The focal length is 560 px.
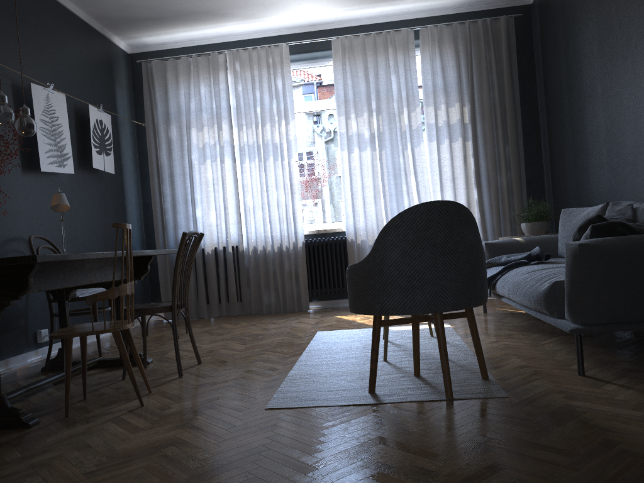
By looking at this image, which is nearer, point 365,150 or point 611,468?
point 611,468

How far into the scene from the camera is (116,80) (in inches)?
228

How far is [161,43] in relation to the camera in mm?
6046

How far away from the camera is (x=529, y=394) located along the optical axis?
2.25m

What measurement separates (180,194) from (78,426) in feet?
12.8

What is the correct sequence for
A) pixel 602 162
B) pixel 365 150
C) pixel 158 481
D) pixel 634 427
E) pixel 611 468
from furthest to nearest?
pixel 365 150 → pixel 602 162 → pixel 634 427 → pixel 158 481 → pixel 611 468

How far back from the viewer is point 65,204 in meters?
3.60

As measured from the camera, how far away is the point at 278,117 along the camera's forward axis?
18.8 ft

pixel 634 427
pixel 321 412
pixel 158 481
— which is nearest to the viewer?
pixel 158 481

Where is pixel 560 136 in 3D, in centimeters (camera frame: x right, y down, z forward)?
(220, -105, 514)

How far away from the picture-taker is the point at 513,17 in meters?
5.53

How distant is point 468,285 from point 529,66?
4212mm

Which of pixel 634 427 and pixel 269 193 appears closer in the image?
pixel 634 427

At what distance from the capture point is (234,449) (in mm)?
1895

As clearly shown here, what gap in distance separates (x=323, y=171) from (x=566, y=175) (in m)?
2.37

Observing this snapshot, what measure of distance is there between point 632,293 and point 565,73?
317 cm

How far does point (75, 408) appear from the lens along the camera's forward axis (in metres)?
2.62

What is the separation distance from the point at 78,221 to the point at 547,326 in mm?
3859

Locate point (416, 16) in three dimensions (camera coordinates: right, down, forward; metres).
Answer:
(0.98, -2.43, 5.79)

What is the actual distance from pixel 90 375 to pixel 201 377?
2.58ft

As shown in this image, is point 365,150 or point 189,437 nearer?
point 189,437

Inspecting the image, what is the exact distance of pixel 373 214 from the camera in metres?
5.71

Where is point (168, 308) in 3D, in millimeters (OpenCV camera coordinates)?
(-871, 330, 3171)
